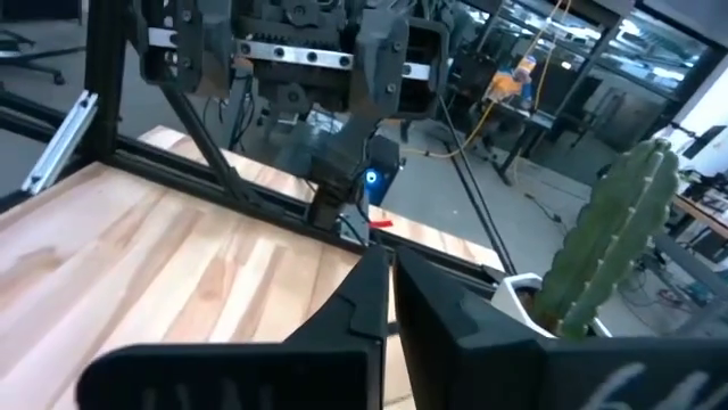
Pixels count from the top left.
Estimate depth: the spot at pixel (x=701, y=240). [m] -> 3.01 metres.
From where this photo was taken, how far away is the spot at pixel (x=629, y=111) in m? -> 4.49 metres.
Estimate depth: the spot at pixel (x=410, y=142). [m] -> 4.18 metres.
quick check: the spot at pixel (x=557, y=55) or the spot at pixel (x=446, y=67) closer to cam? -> The spot at pixel (x=446, y=67).
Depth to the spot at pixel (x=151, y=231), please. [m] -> 0.49 metres.
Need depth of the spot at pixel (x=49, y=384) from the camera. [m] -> 0.30 metres.
